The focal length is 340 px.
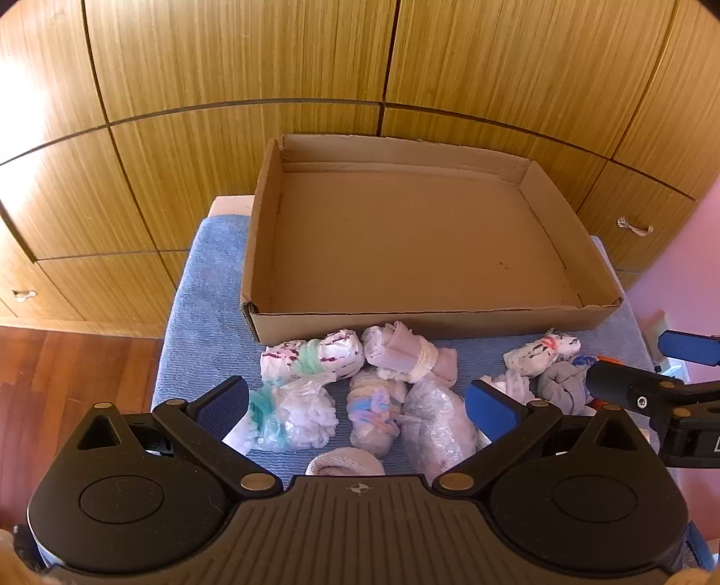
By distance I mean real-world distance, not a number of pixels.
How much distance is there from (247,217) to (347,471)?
248 mm

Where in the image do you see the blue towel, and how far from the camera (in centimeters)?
(203,315), 24.2 centimeters

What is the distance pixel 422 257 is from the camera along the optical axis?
0.292 meters

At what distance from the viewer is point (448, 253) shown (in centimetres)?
29.8

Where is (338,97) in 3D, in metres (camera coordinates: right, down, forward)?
(-0.020, -0.218, 0.308)

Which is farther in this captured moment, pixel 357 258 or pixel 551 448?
pixel 357 258

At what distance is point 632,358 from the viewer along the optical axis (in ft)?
0.812

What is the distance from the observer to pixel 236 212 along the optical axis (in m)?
0.314

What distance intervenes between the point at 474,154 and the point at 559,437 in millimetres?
362

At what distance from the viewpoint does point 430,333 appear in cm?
23.3

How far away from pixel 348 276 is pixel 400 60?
0.754 feet

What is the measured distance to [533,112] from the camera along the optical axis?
31.2 cm

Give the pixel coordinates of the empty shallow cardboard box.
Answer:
(270, 216)

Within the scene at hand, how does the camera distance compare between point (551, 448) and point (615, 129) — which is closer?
point (551, 448)

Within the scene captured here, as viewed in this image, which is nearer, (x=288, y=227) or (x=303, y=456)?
(x=303, y=456)

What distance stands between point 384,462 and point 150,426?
15.4 centimetres

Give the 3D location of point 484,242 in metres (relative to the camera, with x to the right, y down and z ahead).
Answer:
(0.127, -0.059, 0.311)

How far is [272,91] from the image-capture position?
0.968 ft

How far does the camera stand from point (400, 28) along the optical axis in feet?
0.792
